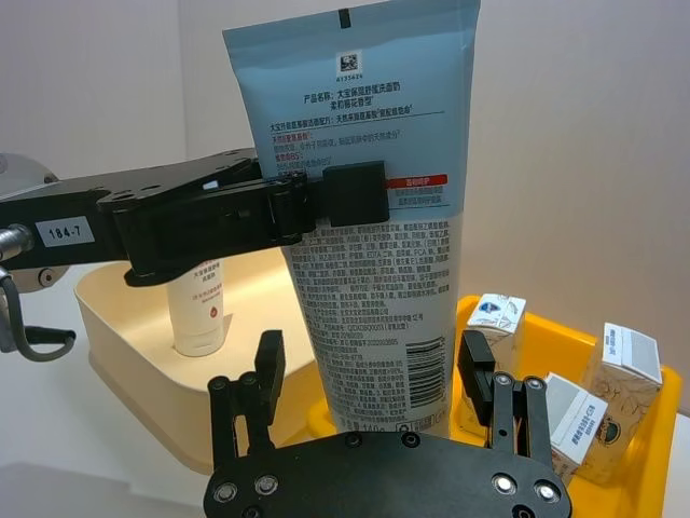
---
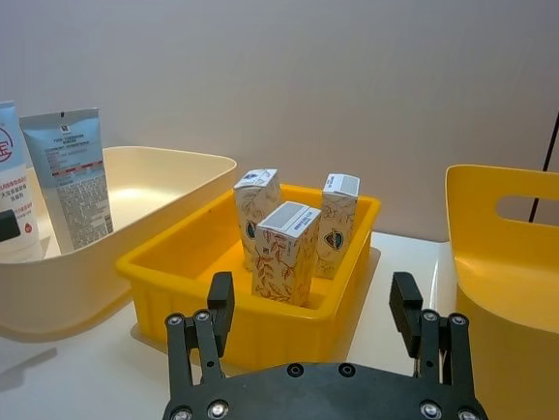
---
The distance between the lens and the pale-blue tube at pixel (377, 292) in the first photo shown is 13.3 cm.
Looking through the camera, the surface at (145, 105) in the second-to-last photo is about 70.5 cm away.
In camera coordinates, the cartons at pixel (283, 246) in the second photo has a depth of 28.8 cm.
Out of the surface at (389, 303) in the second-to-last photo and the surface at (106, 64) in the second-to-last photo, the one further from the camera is the surface at (106, 64) in the second-to-last photo.
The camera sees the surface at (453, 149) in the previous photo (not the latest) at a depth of 11.5 cm.
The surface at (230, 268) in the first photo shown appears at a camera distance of 53.2 cm.
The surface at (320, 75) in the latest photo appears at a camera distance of 48.3 cm.
